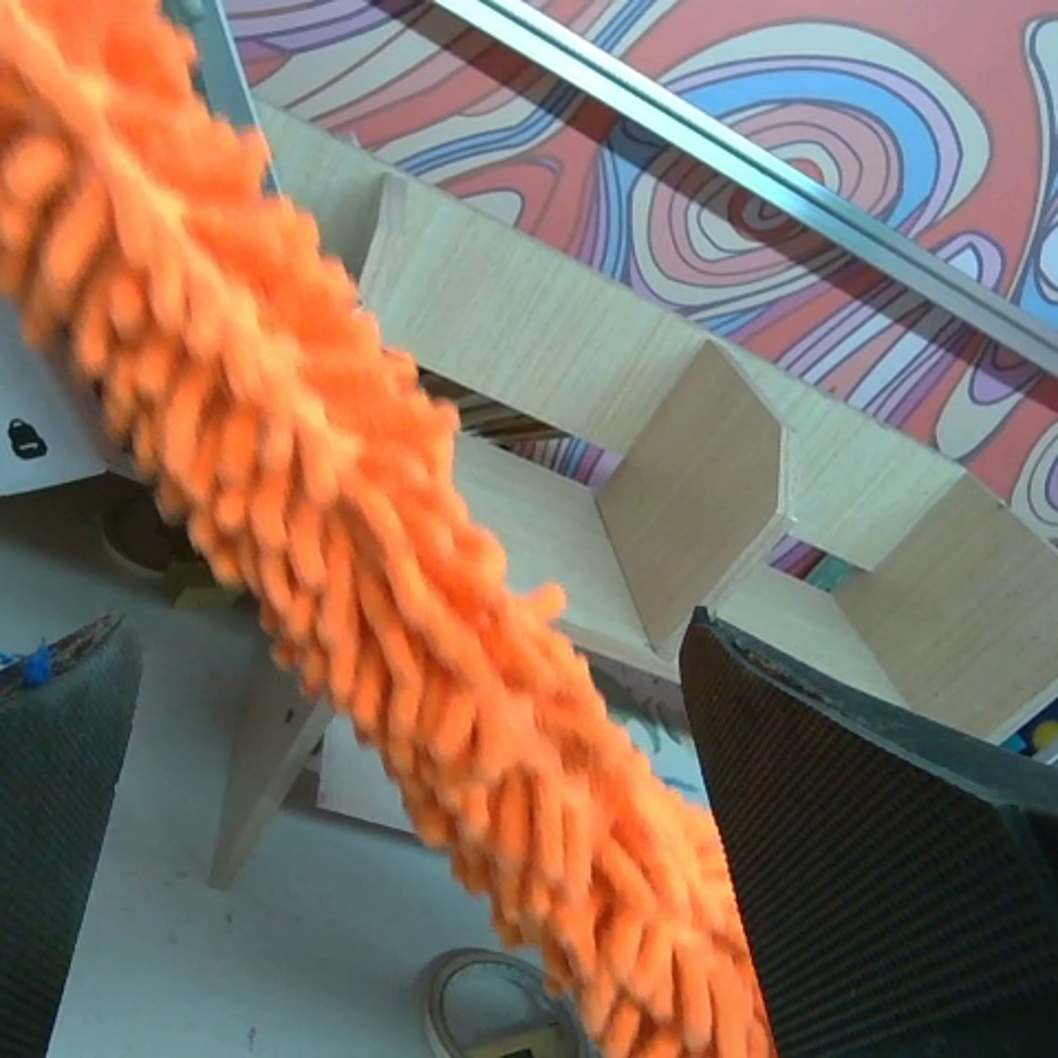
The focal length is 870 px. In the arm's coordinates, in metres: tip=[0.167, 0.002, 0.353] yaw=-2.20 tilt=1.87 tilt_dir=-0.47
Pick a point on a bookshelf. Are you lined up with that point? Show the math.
Bookshelf: pixel (684, 441)
Going straight down, the gripper lands: below the image
Gap right in the image ≈ 0.164 m
Gap up in the image ≈ 0.280 m
Image right, in the arm's axes = (cos(yaw), sin(yaw)) = (cos(-2.20), sin(-2.20)) = (-0.589, -0.808)
Image up, in the arm's axes = (-sin(yaw), cos(yaw)) = (0.808, -0.589)
Move = gap right × image right + gap up × image up = 0.164 × (-0.589, -0.808) + 0.280 × (0.808, -0.589) = (0.130, -0.297) m
Goal = tip + move = (0.167, 0.002) + (0.130, -0.297) = (0.297, -0.295) m
Distance to move = √(0.130² + (-0.297)²) = 0.324 m
Lined up (within 0.02 m)? 0.324 ≥ 0.02, so no
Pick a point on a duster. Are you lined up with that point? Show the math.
Duster: pixel (333, 508)
Going straight down, the gripper lands: below the image
Gap right in the image ≈ -0.016 m
Gap up in the image ≈ 0.042 m
Image right, in the arm's axes = (cos(yaw), sin(yaw)) = (cos(-2.20), sin(-2.20)) = (-0.589, -0.808)
Image up, in the arm's axes = (-sin(yaw), cos(yaw)) = (0.808, -0.589)
Move = gap right × image right + gap up × image up = -0.016 × (-0.589, -0.808) + 0.042 × (0.808, -0.589) = (0.043, -0.012) m
Goal = tip + move = (0.167, 0.002) + (0.043, -0.012) = (0.210, -0.010) m
Distance to move = √(0.043² + (-0.012)²) = 0.045 m
Lined up (within 0.02 m)? 0.045 ≥ 0.02, so no
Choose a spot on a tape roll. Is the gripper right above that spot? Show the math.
Tape roll: pixel (486, 1003)
Going straight down, the gripper lands: below the image
Gap right in the image ≈ 0.214 m
Gap up in the image ≈ 0.170 m
Image right, in the arm's axes = (cos(yaw), sin(yaw)) = (cos(-2.20), sin(-2.20)) = (-0.589, -0.808)
Image up, in the arm's axes = (-sin(yaw), cos(yaw)) = (0.808, -0.589)
Move = gap right × image right + gap up × image up = 0.214 × (-0.589, -0.808) + 0.170 × (0.808, -0.589) = (0.011, -0.273) m
Goal = tip + move = (0.167, 0.002) + (0.011, -0.273) = (0.178, -0.271) m
Distance to move = √(0.011² + (-0.273)²) = 0.273 m
Lined up (within 0.02 m)? 0.273 ≥ 0.02, so no
